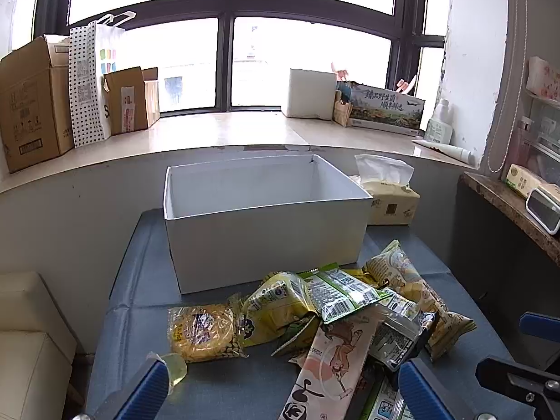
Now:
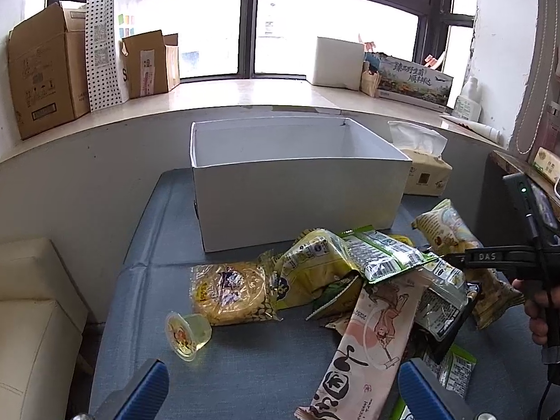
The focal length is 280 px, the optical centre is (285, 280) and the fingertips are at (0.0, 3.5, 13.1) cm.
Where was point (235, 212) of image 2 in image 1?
[206, 258]
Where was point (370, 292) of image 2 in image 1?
[326, 330]
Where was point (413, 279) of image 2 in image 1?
[368, 315]
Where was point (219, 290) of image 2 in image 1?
[193, 331]
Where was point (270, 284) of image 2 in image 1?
[238, 324]
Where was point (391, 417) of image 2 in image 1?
out of view
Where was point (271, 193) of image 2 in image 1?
[238, 239]
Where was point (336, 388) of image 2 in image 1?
[294, 417]
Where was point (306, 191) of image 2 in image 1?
[271, 235]
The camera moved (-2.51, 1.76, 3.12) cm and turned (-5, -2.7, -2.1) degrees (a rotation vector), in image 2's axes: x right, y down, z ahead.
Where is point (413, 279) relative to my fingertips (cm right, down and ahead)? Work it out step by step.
In image 1: (368, 315)
Lens distortion: too large to triangulate
Depth by eye ≈ 26.1 cm
Right of the camera ≈ 12.8 cm
Down from the camera ≈ -0.1 cm
Offset = (right, down, depth) - fingertips = (12.8, -0.1, 26.1) - (0.0, 3.5, 13.1) = (12.8, -3.6, 13.0) cm
Between the fingers? no
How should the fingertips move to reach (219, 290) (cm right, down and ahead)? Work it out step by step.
In image 1: (193, 331)
Lens distortion: too large to triangulate
Depth by eye ≈ 28.2 cm
Right of the camera ≈ -6.8 cm
Down from the camera ≈ 1.1 cm
Offset = (right, down, depth) - fingertips = (-6.8, 1.1, 28.2) - (0.0, 3.5, 13.1) = (-6.8, -2.4, 15.1) cm
Between the fingers? no
